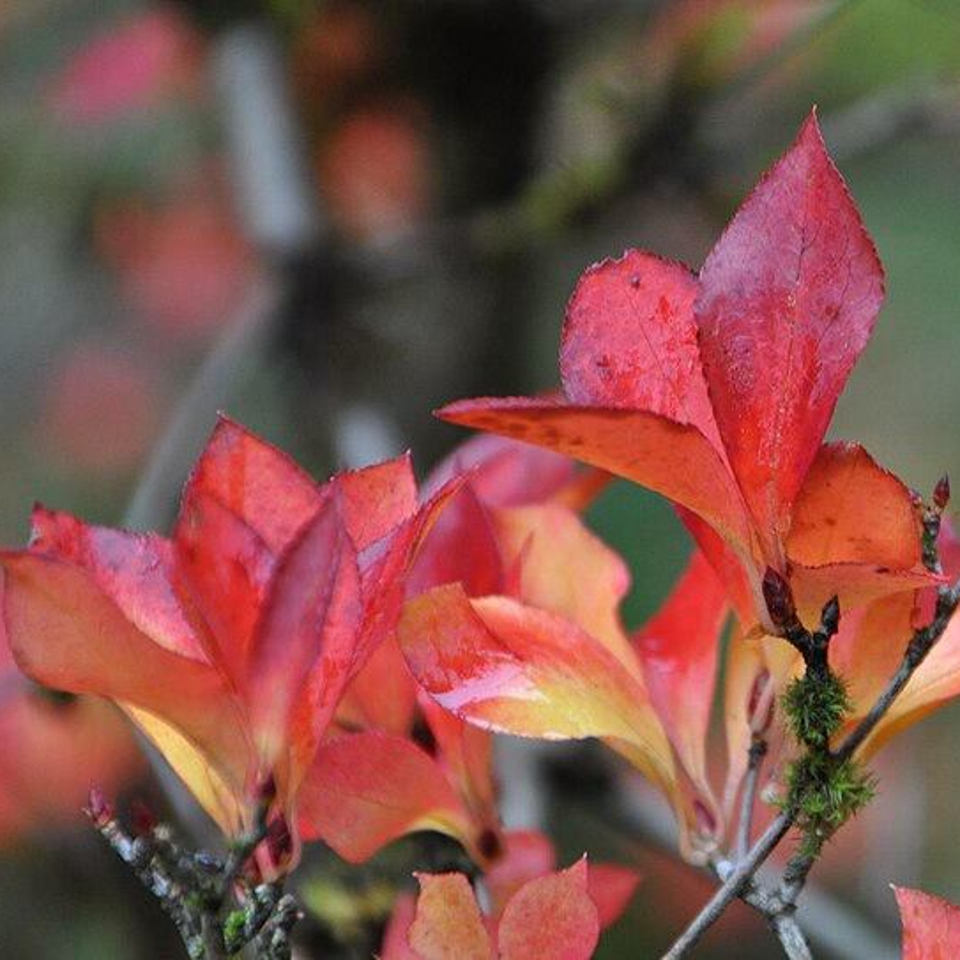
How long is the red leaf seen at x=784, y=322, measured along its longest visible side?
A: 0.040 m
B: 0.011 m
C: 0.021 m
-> A
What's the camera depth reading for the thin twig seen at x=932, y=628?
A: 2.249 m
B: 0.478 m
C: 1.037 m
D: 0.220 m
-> D
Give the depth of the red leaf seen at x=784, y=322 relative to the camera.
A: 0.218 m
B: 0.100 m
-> A
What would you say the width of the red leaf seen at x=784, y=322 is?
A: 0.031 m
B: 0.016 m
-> B
